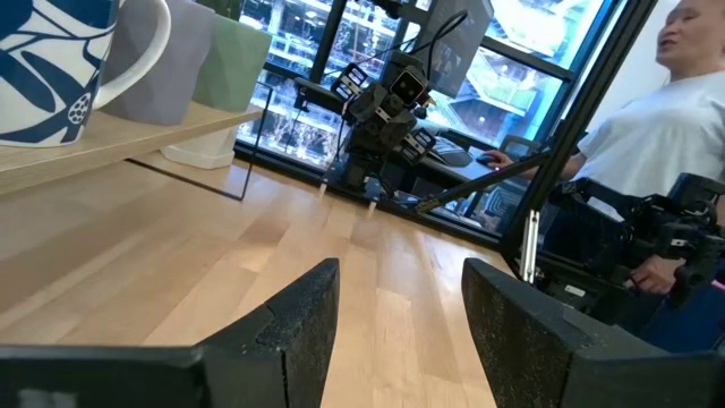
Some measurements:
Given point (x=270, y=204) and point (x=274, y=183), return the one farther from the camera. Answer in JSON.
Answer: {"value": "point (x=274, y=183)"}
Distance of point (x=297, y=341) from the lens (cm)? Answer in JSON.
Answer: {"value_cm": 6.5}
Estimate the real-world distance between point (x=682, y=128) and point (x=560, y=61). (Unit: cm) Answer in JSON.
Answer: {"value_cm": 299.4}
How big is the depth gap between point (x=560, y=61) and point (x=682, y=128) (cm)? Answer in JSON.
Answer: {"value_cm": 253.7}
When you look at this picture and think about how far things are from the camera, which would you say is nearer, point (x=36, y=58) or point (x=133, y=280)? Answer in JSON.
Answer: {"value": "point (x=36, y=58)"}
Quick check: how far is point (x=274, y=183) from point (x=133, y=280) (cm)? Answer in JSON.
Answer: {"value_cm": 38.1}
